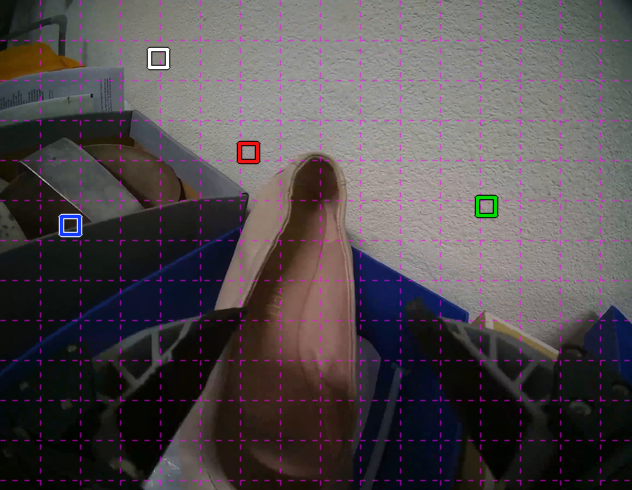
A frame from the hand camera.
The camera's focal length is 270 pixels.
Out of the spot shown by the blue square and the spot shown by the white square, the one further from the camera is the spot shown by the white square.
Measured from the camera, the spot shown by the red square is 27.9 centimeters away.
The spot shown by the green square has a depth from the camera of 19.0 centimeters.
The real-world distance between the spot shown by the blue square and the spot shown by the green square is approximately 28.9 centimeters.
